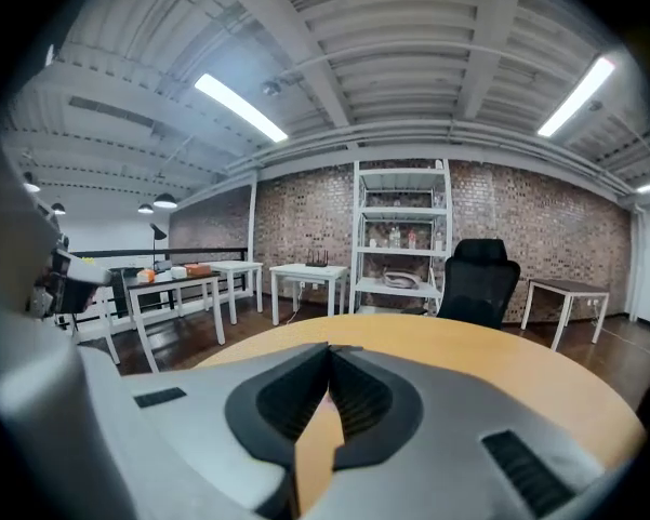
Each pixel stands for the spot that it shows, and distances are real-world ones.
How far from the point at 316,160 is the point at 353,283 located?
102.05 inches

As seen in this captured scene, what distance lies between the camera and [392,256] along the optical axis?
2453 millimetres

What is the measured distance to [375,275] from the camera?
8.381 ft

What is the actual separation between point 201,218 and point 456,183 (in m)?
7.025

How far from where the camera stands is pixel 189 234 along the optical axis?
5.345 m

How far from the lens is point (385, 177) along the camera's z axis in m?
1.885

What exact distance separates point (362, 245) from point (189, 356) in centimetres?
266.4

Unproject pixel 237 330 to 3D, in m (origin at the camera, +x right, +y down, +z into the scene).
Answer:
(-1.195, 0.953, 1.996)

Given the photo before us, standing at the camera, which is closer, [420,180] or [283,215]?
[420,180]

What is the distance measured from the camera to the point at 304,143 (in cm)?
261.6

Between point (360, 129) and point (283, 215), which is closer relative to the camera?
point (360, 129)

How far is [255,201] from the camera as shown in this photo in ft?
12.341

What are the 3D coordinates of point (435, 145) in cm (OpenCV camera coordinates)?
(183.0, -192.5, 215.0)

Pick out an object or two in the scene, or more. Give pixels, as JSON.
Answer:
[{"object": "bare tabletop", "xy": [501, 368]}]

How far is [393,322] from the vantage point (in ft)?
1.927

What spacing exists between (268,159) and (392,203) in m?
2.646

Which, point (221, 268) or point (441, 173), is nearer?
point (441, 173)

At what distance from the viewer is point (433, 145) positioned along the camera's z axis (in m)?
2.168
